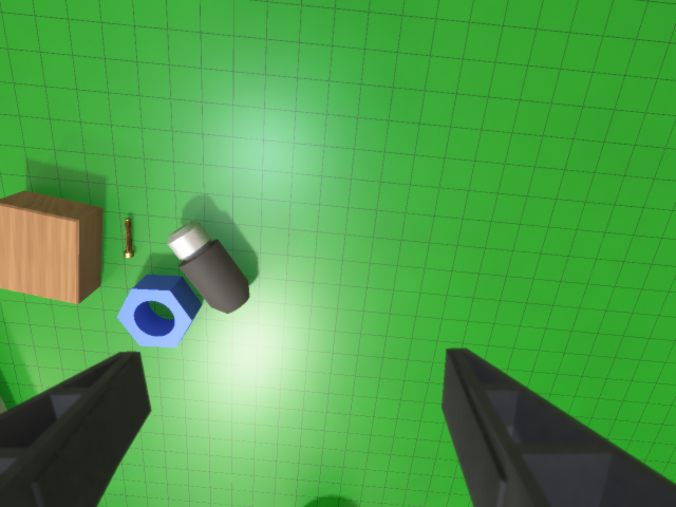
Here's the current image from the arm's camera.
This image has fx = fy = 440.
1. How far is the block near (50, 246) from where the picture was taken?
approximately 7.8 inches
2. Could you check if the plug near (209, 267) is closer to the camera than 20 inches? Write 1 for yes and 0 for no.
1
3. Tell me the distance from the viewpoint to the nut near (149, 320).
approximately 9.0 inches
